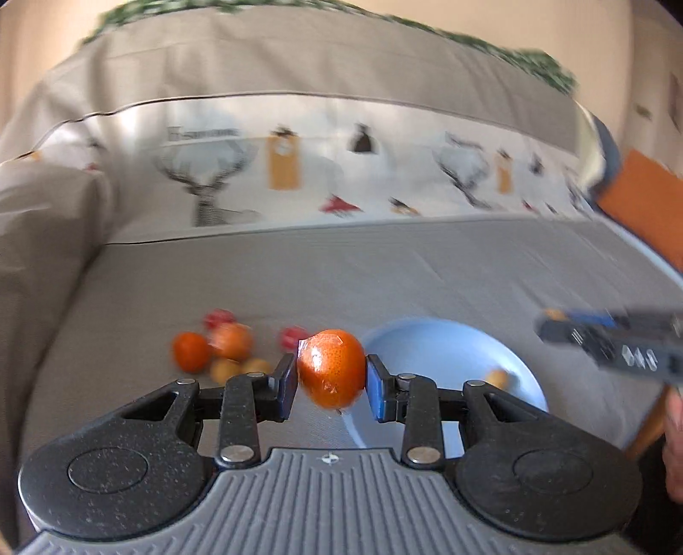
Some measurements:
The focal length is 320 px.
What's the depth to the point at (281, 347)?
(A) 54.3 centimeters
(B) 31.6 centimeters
(B) 31.6 centimeters
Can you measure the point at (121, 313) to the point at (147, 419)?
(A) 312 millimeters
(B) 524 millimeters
(A) 312 millimeters
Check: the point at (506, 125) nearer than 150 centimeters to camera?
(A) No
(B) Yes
(B) Yes
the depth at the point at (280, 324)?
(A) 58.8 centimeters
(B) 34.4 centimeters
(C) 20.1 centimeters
(B) 34.4 centimeters
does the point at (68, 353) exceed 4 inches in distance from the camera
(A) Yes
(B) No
(A) Yes
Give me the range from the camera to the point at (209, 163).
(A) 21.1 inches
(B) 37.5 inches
(A) 21.1 inches
